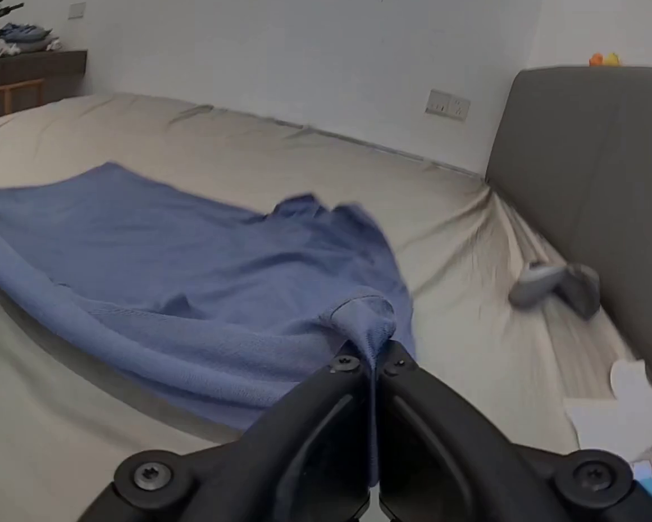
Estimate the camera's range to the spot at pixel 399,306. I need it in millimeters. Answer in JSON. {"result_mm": 403}
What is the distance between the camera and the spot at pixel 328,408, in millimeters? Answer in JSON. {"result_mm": 77}
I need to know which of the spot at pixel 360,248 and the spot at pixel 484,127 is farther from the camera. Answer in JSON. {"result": "spot at pixel 484,127"}
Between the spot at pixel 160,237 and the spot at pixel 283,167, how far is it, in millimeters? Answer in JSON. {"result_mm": 481}
